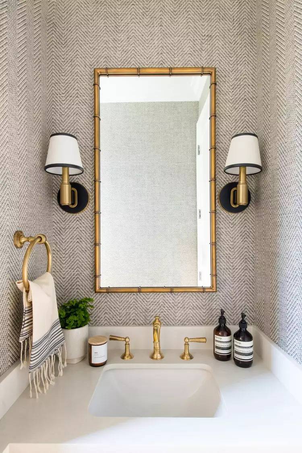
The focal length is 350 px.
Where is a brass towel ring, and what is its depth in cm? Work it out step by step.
Location: (32, 243)
Endpoints: (27, 292), (31, 236)
Apparent span = √((31 - 27)² + (292 - 236)²) = 56 px
Actual span ≈ 18.9 cm
Depth = focal length · actual span / apparent span = 350 · 18.9 / 56 = 118.1 cm
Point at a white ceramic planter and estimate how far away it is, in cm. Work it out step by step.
Location: (76, 344)
Endpoints: (73, 363), (79, 327)
Apparent span = √((79 - 73)² + (363 - 327)²) = 36 px
Actual span ≈ 13.9 cm
Depth = focal length · actual span / apparent span = 350 · 13.9 / 36 = 135.1 cm
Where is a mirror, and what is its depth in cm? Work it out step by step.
Location: (156, 180)
Endpoints: (154, 290), (156, 69)
Apparent span = √((156 - 154)² + (290 - 69)²) = 221 px
Actual span ≈ 94.7 cm
Depth = focal length · actual span / apparent span = 350 · 94.7 / 221 = 150.0 cm
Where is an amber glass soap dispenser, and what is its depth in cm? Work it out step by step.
Location: (222, 340)
Endpoints: (221, 309), (222, 361)
Apparent span = √((222 - 221)² + (361 - 309)²) = 52 px
Actual span ≈ 20.1 cm
Depth = focal length · actual span / apparent span = 350 · 20.1 / 52 = 135.3 cm
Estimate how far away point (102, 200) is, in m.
1.526
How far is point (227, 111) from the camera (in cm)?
152.7
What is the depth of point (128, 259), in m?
1.516
